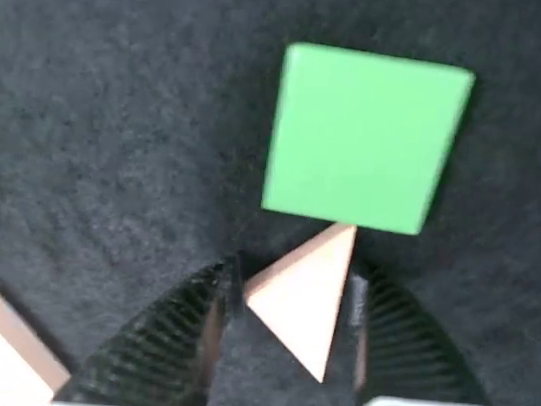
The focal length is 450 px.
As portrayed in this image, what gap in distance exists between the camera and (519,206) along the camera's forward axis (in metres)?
0.101

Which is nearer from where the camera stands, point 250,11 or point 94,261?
point 250,11

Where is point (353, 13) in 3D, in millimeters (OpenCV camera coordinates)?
(16, -36, 87)

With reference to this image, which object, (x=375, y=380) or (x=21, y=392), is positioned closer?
(x=375, y=380)

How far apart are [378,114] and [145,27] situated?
0.049m

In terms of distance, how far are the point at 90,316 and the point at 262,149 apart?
6.9 centimetres

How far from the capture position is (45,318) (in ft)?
0.420

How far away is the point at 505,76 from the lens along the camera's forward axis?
0.293ft

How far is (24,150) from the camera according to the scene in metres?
0.106

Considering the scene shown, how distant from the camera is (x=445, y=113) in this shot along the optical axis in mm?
85

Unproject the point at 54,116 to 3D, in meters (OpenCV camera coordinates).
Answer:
(-0.048, -0.019, 0.101)

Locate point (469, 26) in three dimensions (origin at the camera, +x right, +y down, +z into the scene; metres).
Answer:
(0.037, -0.033, 0.086)

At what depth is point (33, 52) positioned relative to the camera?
9.6 cm

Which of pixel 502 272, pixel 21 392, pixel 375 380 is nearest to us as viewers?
pixel 375 380

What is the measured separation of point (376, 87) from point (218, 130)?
3.5 cm

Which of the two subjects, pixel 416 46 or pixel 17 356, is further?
pixel 17 356

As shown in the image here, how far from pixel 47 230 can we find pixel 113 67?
0.046 meters

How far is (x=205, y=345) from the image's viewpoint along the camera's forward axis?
0.096m

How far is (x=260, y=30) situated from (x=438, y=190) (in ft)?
0.167

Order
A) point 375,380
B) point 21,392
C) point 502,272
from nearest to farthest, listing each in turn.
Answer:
point 375,380, point 502,272, point 21,392

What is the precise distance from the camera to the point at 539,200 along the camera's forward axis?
10.0 cm

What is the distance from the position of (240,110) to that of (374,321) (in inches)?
2.11

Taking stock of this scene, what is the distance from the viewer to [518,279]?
0.357 feet
